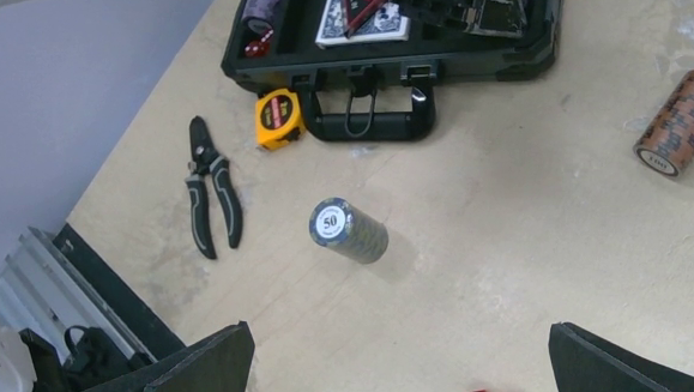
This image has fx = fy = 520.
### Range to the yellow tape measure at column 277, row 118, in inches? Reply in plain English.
The distance between the lens and the yellow tape measure at column 277, row 118 is 21.2 in.

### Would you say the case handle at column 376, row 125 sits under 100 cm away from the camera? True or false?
true

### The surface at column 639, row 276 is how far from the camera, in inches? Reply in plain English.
From the viewpoint of this photo, the surface at column 639, row 276 is 13.7 in away.

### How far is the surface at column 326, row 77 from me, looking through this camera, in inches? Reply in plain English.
From the viewpoint of this photo, the surface at column 326, row 77 is 19.5 in away.

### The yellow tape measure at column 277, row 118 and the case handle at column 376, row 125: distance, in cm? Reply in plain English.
A string stretched from the yellow tape measure at column 277, row 118 to the case handle at column 376, row 125 would measure 11.9 cm.

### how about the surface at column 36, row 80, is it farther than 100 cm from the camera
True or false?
false

